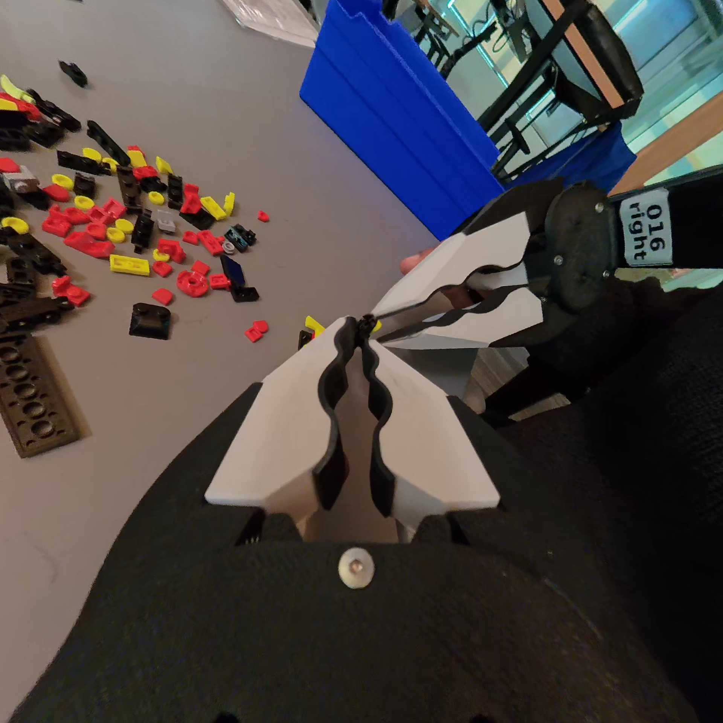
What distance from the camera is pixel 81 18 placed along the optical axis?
0.700 ft

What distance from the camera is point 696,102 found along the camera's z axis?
4.038 m

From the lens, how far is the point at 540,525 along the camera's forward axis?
2.37 inches

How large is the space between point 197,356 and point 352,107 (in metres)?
0.369

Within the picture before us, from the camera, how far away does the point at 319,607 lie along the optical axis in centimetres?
4.6

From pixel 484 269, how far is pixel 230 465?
0.163 m

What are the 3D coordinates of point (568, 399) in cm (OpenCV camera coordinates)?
(26.9, 5.0, 39.4)

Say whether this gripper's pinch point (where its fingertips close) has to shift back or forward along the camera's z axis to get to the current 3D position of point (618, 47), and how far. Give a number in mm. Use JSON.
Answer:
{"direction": "forward", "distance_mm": 941}

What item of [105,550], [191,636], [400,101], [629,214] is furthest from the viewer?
[400,101]

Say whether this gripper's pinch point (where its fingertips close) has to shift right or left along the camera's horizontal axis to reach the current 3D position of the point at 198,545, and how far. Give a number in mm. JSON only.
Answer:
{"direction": "left", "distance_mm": 30}

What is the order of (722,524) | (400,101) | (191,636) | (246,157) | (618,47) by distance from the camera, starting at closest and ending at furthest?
(191,636)
(722,524)
(246,157)
(400,101)
(618,47)

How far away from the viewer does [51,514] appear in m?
0.108

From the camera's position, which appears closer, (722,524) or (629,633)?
(629,633)

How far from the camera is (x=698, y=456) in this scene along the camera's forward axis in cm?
16.0

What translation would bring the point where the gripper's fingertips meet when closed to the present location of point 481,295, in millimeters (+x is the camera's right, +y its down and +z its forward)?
(91, -36, 78)

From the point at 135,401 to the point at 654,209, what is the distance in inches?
10.90

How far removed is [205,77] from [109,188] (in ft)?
0.614

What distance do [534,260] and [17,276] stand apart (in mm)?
258

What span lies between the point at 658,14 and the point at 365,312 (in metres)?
7.553

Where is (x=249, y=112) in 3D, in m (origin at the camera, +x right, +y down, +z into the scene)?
(-0.108, -0.240, 0.292)

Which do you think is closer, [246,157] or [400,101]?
[246,157]

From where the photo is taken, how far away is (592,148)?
1.416 meters

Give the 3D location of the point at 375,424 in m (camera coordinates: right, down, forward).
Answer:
(0.010, 0.046, 0.221)

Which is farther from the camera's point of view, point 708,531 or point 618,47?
point 618,47

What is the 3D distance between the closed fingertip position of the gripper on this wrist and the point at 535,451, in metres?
0.193

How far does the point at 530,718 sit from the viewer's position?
0.121ft

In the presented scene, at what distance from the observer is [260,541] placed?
0.198 ft
